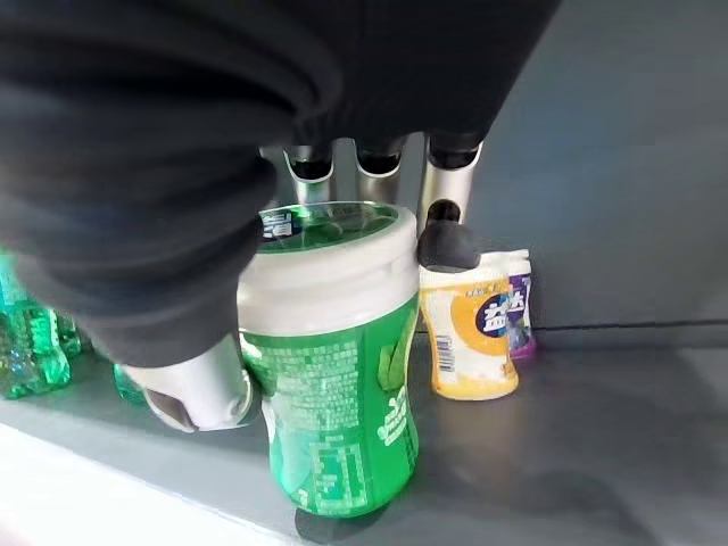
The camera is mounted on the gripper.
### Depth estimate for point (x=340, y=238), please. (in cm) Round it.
Looks like 9 centimeters.

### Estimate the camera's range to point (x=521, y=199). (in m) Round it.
That's 0.31 meters.

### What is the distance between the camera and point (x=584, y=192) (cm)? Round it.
Estimated at 28 centimeters.

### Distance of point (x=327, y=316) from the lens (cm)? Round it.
Roughly 9 centimeters from the viewpoint.

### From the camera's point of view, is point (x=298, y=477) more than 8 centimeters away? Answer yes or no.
Yes

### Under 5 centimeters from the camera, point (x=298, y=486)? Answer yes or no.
No

